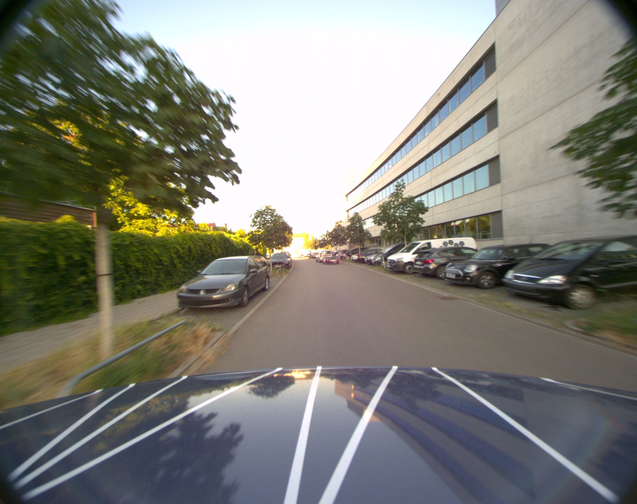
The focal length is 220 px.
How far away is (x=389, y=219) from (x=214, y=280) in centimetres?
1242

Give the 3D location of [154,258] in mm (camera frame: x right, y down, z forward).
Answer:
(-6320, 130, 8568)

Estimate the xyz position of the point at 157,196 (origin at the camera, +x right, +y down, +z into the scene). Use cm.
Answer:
(-209, -74, 288)

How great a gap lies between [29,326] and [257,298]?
5.28 meters

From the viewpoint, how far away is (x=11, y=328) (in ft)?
15.2

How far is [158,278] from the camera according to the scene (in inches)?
352

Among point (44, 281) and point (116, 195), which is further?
point (44, 281)

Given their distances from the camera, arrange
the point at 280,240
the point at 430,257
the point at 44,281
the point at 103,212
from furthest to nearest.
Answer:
the point at 280,240, the point at 430,257, the point at 44,281, the point at 103,212

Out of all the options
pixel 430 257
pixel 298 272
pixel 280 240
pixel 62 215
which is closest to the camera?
pixel 62 215

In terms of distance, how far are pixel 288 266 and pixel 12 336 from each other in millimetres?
13710

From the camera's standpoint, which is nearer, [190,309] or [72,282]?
[190,309]

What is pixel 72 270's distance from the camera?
5.86 m

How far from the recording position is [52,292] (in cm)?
545

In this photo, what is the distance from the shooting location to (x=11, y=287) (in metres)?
4.67

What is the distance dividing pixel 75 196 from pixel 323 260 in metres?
24.2

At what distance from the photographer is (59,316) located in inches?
214

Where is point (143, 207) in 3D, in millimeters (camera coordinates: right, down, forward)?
(-1968, -526, 2498)

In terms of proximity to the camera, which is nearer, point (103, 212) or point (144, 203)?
point (144, 203)

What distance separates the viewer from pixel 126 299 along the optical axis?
24.5ft

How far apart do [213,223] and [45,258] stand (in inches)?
1975

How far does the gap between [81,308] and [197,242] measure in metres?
5.96

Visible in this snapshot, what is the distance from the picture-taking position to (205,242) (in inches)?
489

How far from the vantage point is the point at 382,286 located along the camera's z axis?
10.1 metres
